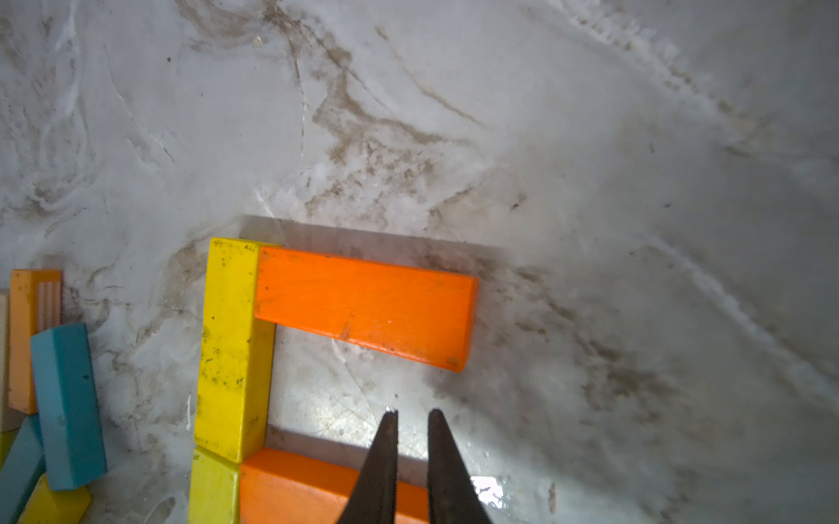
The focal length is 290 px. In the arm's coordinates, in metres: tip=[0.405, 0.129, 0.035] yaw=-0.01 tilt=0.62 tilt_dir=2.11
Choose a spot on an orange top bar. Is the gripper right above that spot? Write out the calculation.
Orange top bar: pixel (363, 308)
Where the gripper would land: (431, 405)
Gap right in the picture ≈ -0.021 m
Gap up in the picture ≈ 0.035 m
Picture right, in the arm's axes = (cos(yaw), sin(yaw)) = (cos(-0.01), sin(-0.01)) = (1.000, -0.010)
Picture up, in the arm's axes = (-sin(yaw), cos(yaw)) = (0.010, 1.000)
Move = gap right * picture right + gap up * picture up = -0.021 * (1.000, -0.010) + 0.035 * (0.010, 1.000) = (-0.021, 0.035) m
New position = tip + move = (0.405, 0.129) + (-0.021, 0.035) = (0.384, 0.164) m
Distance to move = sqrt((-0.021)^2 + 0.035^2) = 0.041 m
Lined up (within 0.02 m)? 0.041 >= 0.02, so no
